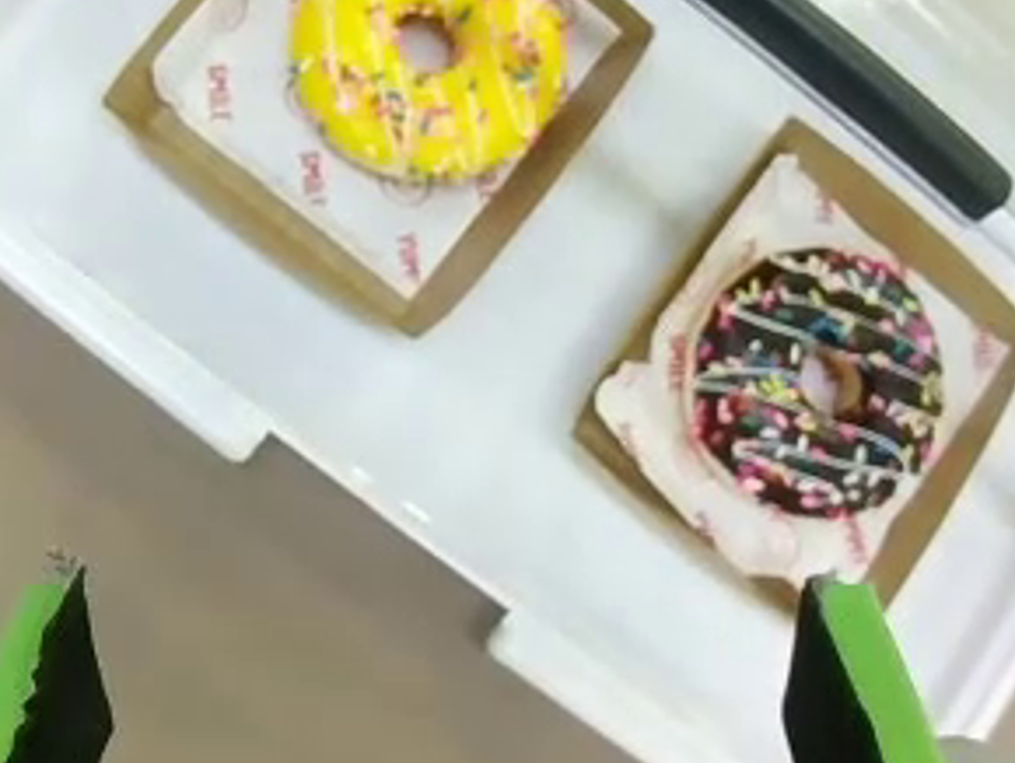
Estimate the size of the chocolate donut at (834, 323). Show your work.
Physical span ≈ 9.1 cm
Edge pixels: (785, 512), (849, 254)
Span in the image = √((849 - 785)² + (512 - 254)²) = 266 px
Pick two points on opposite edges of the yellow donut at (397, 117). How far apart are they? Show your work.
Physical span ≈ 9.2 cm
Edge pixels: (292, 47), (565, 47)
Span in the image = 565 - 292 = 273 px
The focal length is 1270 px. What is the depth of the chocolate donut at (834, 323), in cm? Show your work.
Distance = focal length × physical span / span in the image = 1270 × 9.1 / 266 = 43.4 cm
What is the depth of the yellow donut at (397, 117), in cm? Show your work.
Distance = focal length × physical span / span in the image = 1270 × 9.2 / 273 = 42.8 cm
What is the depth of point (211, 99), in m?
0.424
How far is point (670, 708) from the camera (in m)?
0.419
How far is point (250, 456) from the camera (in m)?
0.424
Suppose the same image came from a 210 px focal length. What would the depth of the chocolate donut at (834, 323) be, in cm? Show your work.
Distance = focal length × physical span / span in the image = 210 × 9.1 / 266 = 7.2 cm
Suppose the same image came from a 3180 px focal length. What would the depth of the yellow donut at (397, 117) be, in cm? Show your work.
Distance = focal length × physical span / span in the image = 3180 × 9.2 / 273 = 107.2 cm
